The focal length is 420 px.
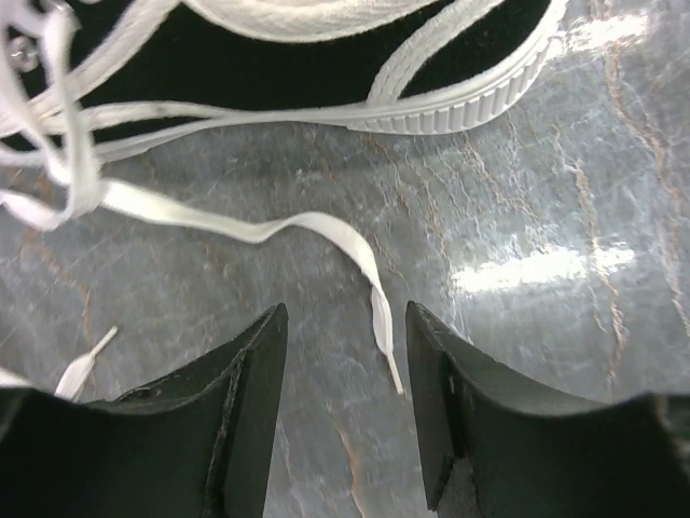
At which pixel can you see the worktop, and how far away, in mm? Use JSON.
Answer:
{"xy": [539, 216], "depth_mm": 164}

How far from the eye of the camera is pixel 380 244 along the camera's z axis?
0.567 feet

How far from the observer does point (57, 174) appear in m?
0.131

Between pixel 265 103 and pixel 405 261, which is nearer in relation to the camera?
pixel 265 103

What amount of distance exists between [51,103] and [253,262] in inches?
3.44

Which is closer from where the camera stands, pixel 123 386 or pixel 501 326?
pixel 501 326

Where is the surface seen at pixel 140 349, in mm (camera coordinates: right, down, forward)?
(-96, 40, 191)

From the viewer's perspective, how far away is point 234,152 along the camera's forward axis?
17.3 cm

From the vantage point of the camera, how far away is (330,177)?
17.0 centimetres

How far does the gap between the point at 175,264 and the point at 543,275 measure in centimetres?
15.4

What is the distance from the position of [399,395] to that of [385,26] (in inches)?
5.62

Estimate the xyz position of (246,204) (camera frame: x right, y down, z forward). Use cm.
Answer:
(-4.4, -2.3, 17.6)

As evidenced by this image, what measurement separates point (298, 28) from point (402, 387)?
0.142 meters

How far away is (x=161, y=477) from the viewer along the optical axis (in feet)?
0.186

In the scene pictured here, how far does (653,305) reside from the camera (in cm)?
16.5

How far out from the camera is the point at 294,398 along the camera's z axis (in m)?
0.187

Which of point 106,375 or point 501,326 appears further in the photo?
point 106,375

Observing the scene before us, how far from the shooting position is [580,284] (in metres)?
0.167
